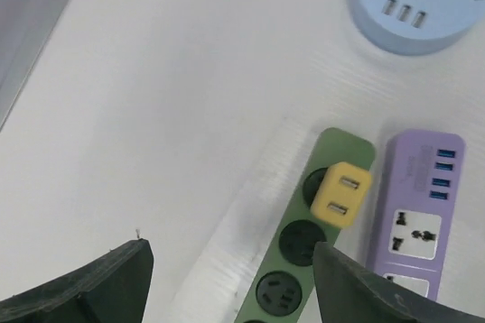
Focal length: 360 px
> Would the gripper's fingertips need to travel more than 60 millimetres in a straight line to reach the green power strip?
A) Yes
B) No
A
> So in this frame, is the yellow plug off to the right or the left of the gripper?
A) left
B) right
B
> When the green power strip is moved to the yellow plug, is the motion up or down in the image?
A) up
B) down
A
